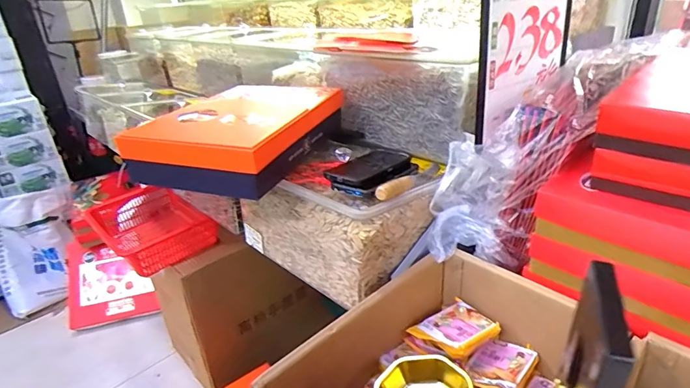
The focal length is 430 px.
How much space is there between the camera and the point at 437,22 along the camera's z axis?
1042mm

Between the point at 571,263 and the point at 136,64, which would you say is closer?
the point at 571,263

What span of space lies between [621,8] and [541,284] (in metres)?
0.807

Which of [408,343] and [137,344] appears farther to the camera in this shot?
[137,344]

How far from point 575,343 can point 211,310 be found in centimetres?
104.5

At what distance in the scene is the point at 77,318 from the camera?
1.715 meters

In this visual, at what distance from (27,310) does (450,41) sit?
2084 mm

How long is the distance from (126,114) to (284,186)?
37.96 inches

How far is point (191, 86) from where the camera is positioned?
1.567m

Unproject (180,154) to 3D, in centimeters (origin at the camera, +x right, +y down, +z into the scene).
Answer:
(-25.1, -6.0, 64.9)

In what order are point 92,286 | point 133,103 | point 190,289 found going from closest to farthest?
point 190,289 < point 133,103 < point 92,286

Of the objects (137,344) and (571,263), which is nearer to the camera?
(571,263)

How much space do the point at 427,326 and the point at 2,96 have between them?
2.183 metres

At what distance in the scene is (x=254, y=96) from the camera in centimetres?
90.6

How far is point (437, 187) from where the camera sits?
0.692 meters

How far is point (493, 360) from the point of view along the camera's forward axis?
0.642 m

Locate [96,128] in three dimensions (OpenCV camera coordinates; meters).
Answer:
(-1.056, -0.278, 1.803)

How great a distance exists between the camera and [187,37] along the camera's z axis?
1547 mm

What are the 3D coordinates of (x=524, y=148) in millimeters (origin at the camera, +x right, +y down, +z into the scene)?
(243, -61, 577)

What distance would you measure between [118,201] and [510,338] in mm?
1303

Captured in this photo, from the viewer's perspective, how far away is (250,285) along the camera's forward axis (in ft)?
4.386

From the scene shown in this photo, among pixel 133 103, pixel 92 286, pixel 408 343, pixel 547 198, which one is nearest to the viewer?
pixel 547 198

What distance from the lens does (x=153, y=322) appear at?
5.668 feet
